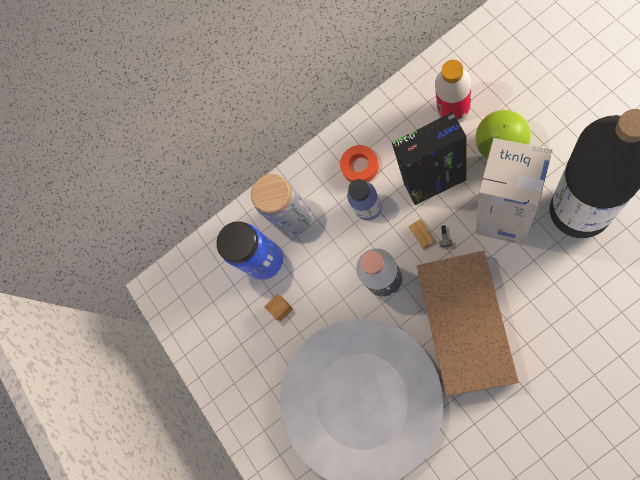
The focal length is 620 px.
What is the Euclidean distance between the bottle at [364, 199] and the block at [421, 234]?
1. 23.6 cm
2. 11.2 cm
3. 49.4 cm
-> 2.
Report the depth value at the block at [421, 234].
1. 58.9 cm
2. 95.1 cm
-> 2.
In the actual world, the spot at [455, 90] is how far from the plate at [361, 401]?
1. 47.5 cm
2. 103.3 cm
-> 1.
